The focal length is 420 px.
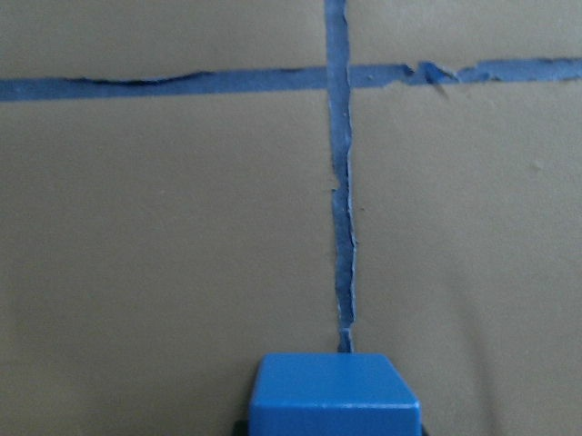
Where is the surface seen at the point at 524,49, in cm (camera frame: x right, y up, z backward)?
(9.7, 7.0, -17.6)

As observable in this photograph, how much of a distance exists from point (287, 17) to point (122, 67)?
0.073m

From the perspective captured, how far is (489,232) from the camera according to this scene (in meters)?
0.172

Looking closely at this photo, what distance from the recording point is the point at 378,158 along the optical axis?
6.86 inches

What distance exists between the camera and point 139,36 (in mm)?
178

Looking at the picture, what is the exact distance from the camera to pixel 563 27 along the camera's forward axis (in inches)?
6.95

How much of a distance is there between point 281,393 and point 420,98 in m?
0.127

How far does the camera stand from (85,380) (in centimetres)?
17.0

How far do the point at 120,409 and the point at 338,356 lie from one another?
9.1 centimetres

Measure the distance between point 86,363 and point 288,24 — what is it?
0.163 meters

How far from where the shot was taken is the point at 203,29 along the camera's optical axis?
0.178 metres

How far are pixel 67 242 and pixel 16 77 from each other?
74mm

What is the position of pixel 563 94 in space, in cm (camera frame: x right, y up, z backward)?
(11.3, 5.1, -17.5)

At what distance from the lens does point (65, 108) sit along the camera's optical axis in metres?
0.176

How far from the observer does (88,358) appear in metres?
0.171

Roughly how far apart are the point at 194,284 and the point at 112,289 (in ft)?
0.110

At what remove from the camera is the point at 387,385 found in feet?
0.437

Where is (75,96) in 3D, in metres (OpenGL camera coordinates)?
(-0.091, 0.050, -0.176)
